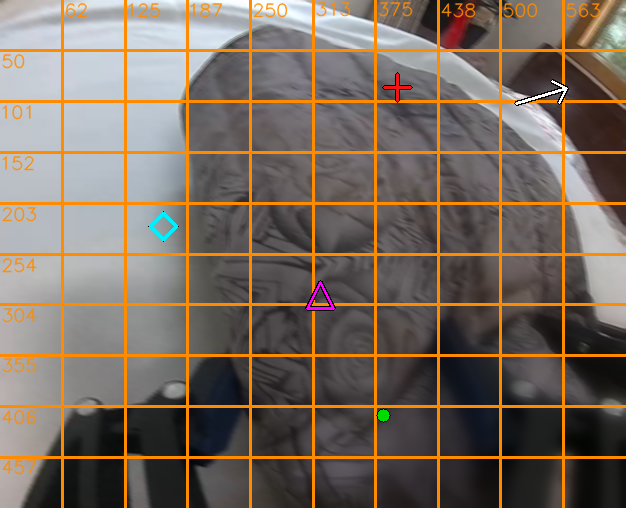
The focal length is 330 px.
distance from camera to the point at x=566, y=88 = 60 inches.
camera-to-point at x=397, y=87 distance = 6 inches.
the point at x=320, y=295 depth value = 4 inches.
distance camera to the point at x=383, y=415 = 3 inches.
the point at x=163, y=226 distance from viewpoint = 6 inches.
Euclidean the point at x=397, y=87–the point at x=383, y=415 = 6 inches.
